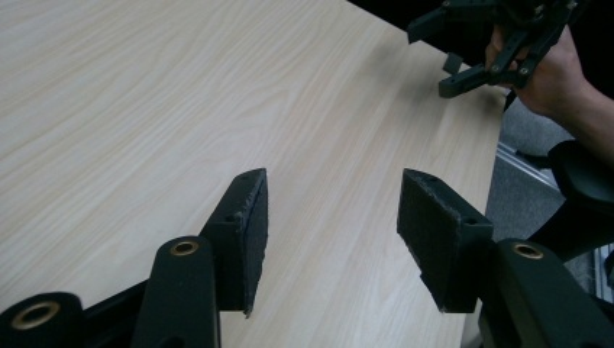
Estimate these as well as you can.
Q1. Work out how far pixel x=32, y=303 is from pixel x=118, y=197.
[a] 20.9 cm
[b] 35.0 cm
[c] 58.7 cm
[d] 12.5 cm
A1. [a] 20.9 cm

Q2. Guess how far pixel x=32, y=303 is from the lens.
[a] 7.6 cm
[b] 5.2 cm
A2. [b] 5.2 cm

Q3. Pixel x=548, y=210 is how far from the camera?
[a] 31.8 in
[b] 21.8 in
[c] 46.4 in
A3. [c] 46.4 in

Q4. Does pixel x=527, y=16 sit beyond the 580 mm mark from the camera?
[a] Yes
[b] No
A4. [b] No

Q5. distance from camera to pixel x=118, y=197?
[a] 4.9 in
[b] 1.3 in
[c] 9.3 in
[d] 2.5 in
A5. [c] 9.3 in

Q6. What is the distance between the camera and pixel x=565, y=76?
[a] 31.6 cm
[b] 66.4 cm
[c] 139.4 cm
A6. [a] 31.6 cm

